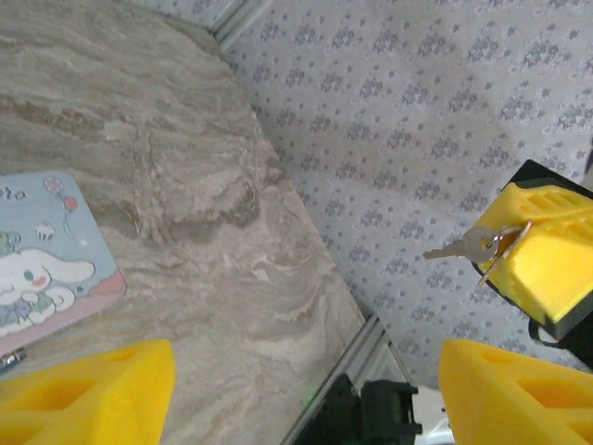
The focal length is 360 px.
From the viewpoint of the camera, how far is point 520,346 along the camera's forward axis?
699 mm

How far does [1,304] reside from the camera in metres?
0.252

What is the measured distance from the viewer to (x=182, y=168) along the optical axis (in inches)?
21.69

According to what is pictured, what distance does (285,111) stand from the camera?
0.819 meters

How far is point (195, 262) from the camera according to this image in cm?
49.4

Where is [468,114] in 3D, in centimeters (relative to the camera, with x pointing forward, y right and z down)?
(65.1, 30.2, -19.6)

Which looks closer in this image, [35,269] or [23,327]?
[23,327]

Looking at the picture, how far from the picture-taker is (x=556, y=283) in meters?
0.134

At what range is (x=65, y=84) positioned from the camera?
1.486 ft

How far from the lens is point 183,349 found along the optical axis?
1.395 ft

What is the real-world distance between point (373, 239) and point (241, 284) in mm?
354

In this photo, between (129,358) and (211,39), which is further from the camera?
(211,39)

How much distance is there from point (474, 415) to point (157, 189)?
0.489 meters

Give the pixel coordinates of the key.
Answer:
(460, 247)

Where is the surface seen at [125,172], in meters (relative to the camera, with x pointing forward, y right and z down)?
(0.467, -0.227, -0.065)

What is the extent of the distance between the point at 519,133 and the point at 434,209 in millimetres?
197

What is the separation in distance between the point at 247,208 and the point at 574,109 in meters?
0.557

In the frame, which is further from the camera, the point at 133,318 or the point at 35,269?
the point at 133,318
